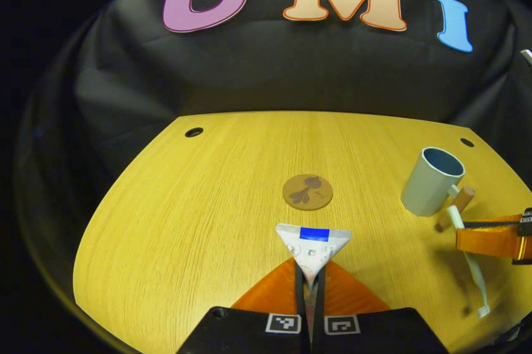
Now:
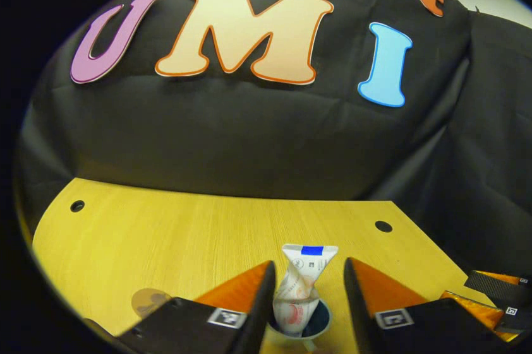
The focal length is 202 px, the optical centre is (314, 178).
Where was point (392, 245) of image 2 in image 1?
[477, 157]
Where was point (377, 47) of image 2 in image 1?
[443, 10]
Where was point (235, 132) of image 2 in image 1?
[353, 61]
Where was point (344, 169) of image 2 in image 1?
[432, 96]
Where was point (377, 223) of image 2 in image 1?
[462, 139]
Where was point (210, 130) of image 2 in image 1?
[333, 59]
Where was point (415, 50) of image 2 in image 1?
[471, 14]
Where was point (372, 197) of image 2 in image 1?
[454, 121]
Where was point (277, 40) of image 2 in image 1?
[374, 1]
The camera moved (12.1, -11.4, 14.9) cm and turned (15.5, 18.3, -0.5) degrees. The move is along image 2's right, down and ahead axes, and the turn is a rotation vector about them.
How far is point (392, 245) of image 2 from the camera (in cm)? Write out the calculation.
Same point in image 1: (477, 157)
Lens distortion: too large to triangulate
Estimated depth ~ 46.3 cm
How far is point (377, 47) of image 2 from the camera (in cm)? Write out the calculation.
Same point in image 1: (443, 10)
Lens distortion: too large to triangulate
Estimated depth ~ 39.7 cm
